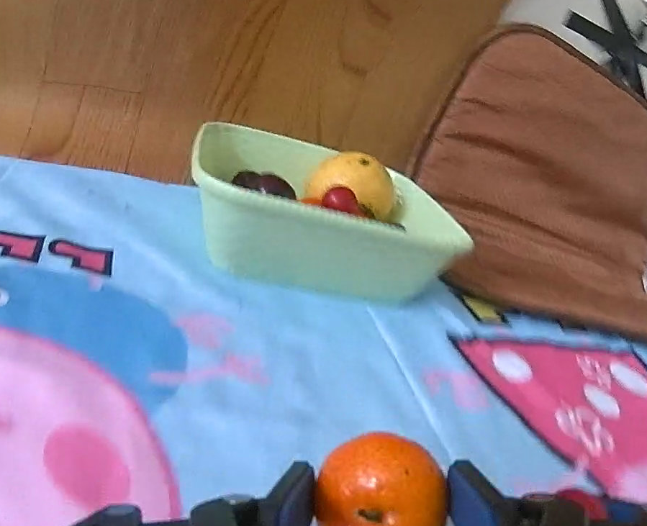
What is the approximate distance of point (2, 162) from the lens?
0.332 meters

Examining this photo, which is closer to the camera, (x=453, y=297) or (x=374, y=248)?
(x=374, y=248)

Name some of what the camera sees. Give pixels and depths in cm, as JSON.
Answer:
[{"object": "green bowl", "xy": [319, 257], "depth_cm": 29.2}, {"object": "cartoon-print desk", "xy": [303, 358], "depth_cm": 25.0}]

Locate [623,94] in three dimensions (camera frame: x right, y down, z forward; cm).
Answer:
(30.3, -18.9, 47.9)

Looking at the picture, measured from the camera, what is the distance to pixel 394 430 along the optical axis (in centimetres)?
22.4

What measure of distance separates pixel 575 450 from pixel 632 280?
412 millimetres

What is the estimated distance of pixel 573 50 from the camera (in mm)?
449

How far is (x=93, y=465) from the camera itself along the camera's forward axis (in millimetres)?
159

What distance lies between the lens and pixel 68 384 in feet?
0.611

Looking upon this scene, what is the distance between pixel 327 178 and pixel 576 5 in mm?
308

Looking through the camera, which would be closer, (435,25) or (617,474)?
(617,474)

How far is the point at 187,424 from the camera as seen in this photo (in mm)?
191

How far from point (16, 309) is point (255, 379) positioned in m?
0.114

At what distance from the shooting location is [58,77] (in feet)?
1.247

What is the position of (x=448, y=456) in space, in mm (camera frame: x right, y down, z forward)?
(54, 84, 219)

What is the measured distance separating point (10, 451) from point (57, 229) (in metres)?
0.159

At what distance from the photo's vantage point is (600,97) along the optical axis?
18.64 inches

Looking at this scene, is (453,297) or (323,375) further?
(453,297)
